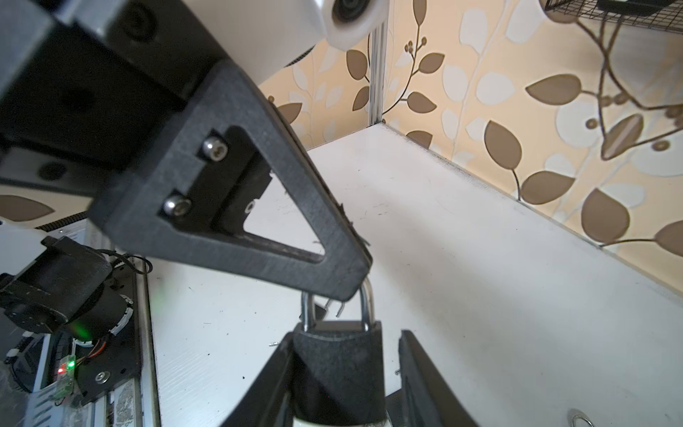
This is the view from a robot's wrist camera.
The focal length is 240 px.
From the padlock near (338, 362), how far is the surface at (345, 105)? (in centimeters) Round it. About 80 cm.
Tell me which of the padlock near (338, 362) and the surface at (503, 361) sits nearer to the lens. The padlock near (338, 362).
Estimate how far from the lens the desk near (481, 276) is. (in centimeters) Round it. About 42 cm.
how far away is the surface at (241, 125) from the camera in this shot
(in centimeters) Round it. About 8 cm.
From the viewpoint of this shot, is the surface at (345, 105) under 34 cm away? No.
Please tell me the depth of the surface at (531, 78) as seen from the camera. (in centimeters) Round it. About 46 cm.
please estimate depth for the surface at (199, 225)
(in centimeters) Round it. About 9 cm.
